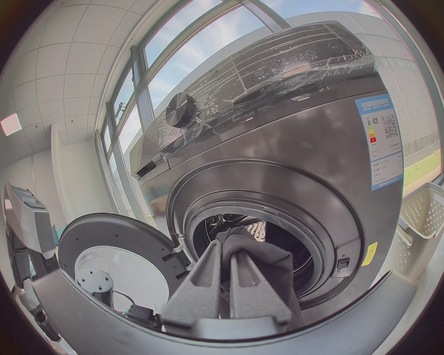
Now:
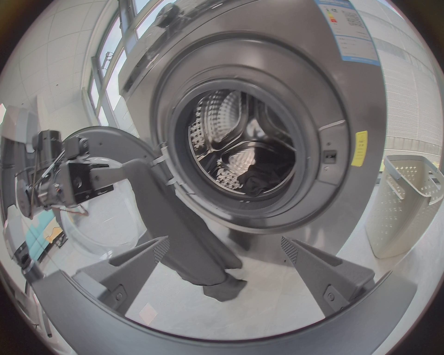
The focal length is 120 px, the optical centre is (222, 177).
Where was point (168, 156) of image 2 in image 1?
[185, 246]
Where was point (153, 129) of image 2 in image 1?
[170, 221]
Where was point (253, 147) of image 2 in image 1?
[266, 220]
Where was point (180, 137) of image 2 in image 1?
[198, 231]
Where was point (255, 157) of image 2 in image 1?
[268, 229]
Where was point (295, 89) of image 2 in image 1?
[320, 221]
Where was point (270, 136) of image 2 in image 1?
hidden
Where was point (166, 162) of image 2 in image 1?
[183, 250]
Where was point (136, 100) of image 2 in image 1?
[150, 190]
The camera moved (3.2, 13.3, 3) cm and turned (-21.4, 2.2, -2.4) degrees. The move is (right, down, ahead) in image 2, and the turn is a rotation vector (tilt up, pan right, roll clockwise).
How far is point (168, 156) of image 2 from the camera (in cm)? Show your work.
In image 1: (185, 246)
Lens distortion: too large to triangulate
Depth ≈ 33.5 cm
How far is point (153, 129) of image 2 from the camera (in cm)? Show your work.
In image 1: (170, 221)
Lens distortion: too large to triangulate
Depth ≈ 29.5 cm
